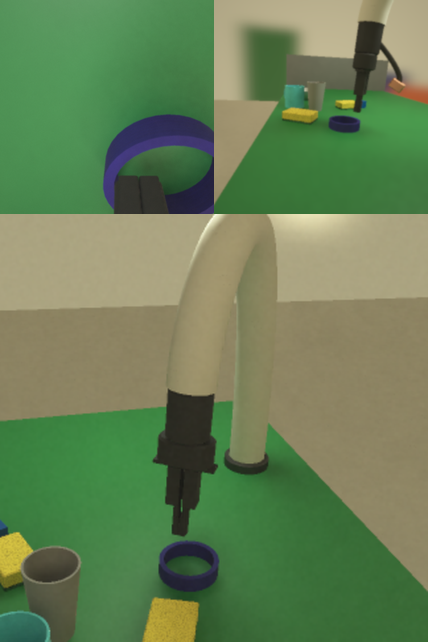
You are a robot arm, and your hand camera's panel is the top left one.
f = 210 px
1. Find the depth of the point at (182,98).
0.132 meters.
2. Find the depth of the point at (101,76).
0.128 meters.
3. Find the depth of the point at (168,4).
0.107 meters.
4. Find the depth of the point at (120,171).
0.167 meters.
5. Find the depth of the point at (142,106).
0.136 meters.
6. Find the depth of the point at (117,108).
0.139 meters.
